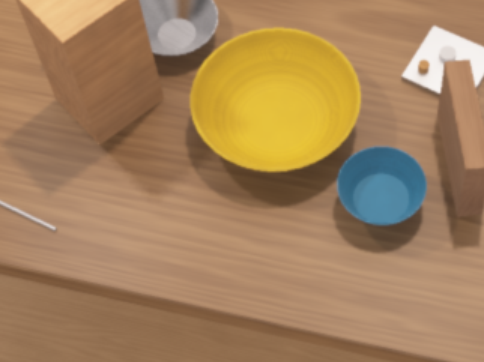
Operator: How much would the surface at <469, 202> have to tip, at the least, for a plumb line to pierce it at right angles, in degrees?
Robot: 90
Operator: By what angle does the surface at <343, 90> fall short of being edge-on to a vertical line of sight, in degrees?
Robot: 37
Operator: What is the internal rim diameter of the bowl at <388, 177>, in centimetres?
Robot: 8.6
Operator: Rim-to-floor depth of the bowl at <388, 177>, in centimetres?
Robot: 2.7
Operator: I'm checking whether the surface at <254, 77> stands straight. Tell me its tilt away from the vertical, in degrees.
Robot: 53
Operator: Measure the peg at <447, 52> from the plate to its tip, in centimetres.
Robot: 0.8
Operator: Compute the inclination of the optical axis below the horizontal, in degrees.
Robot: 60
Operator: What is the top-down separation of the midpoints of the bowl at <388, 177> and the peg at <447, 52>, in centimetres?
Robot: 18.7
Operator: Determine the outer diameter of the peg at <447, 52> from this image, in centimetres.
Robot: 1.8
